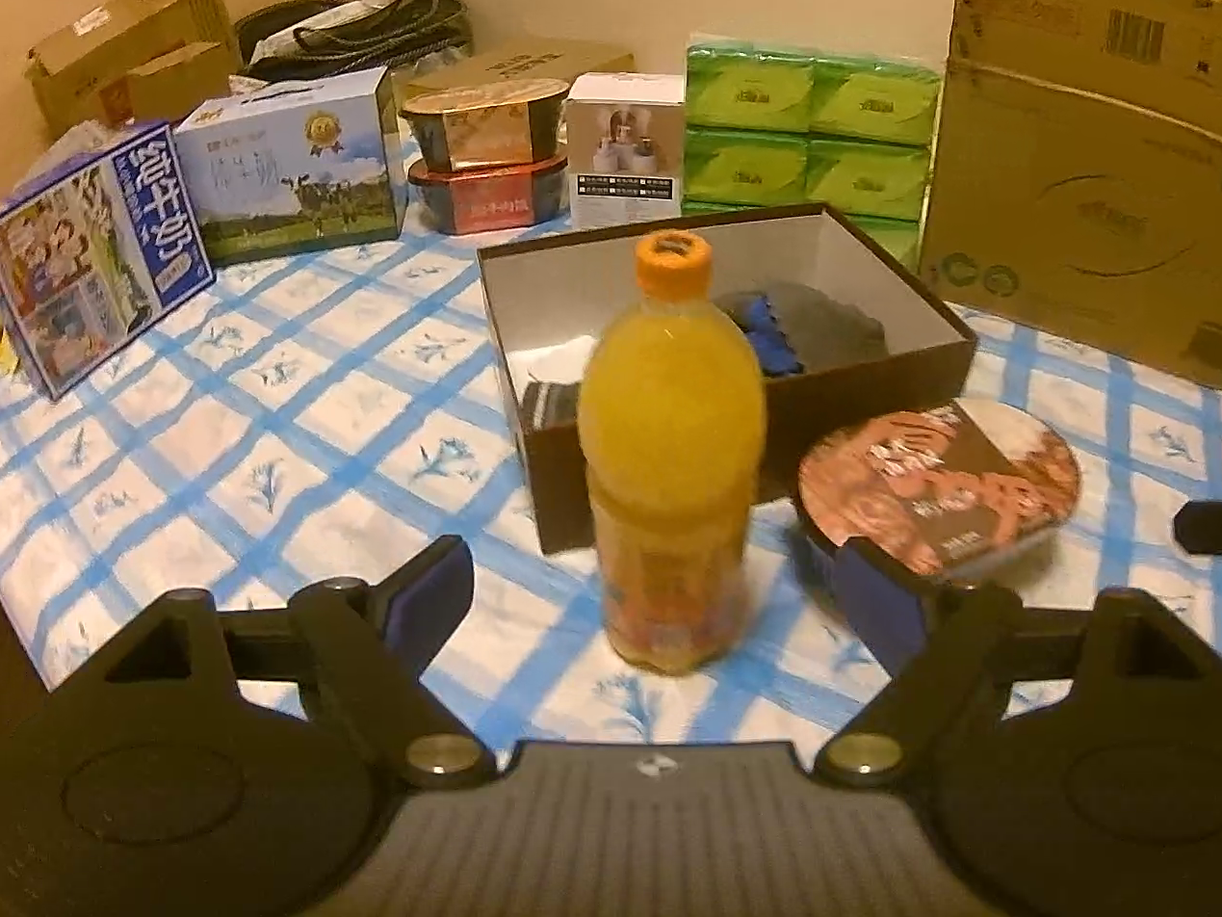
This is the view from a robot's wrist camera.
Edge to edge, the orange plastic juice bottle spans 85 millimeters.
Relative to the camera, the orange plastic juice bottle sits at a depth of 311 millimeters.
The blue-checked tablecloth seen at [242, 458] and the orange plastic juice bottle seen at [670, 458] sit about 444 millimeters from each other.
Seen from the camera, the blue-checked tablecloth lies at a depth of 555 millimeters.
